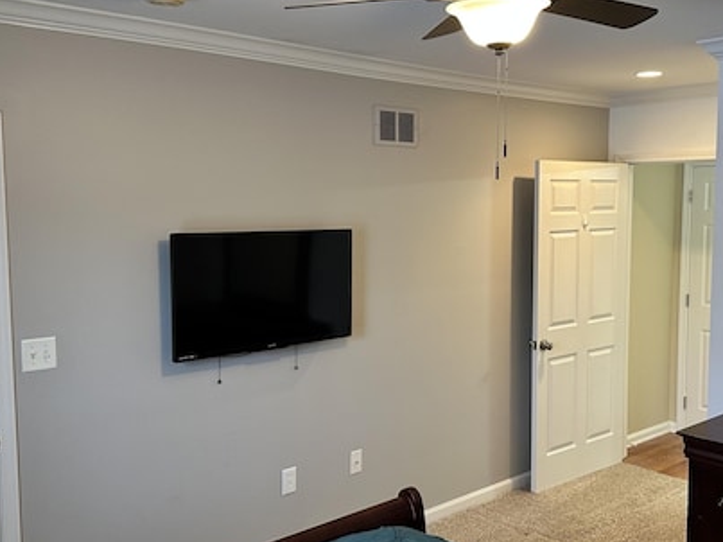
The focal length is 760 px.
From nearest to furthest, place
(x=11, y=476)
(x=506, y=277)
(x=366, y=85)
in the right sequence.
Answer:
(x=11, y=476) → (x=366, y=85) → (x=506, y=277)

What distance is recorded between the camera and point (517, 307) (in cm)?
463

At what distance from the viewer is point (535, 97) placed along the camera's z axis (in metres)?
4.53

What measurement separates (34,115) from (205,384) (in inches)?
50.7

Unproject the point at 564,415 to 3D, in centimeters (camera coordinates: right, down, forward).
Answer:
(127, 91, 468)

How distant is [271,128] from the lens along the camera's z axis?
11.5 ft

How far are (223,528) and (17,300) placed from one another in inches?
54.2

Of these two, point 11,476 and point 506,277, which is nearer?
point 11,476

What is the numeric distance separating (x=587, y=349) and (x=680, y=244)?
1456 millimetres

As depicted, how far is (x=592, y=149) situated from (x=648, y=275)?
45.7 inches

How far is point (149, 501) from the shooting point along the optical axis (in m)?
3.29

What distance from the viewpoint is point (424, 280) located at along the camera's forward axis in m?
4.14

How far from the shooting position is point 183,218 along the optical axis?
3.28m

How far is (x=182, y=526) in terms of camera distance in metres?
3.38

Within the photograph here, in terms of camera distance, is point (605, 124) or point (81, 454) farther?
point (605, 124)

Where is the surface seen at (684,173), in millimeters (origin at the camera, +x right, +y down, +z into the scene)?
(2433, -738, 5543)

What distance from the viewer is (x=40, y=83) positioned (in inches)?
115

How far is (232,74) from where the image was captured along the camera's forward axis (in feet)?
11.1

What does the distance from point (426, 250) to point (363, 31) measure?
4.56ft

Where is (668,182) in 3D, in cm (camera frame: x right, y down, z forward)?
(230, -67, 553)

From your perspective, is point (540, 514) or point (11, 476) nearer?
point (11, 476)

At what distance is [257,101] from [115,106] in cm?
64

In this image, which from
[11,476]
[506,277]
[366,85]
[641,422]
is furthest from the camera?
[641,422]
